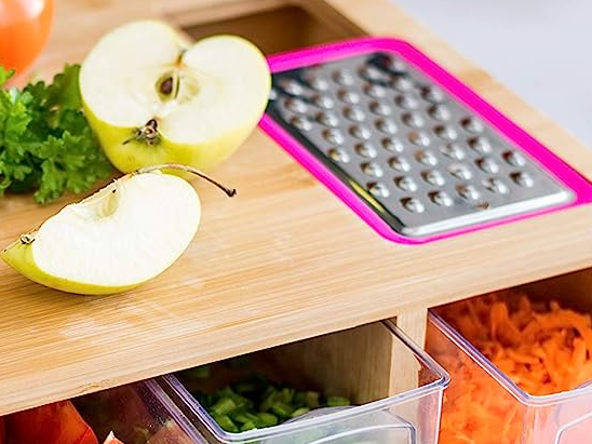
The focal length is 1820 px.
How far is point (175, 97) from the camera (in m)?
1.014
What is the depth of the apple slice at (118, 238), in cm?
92.1
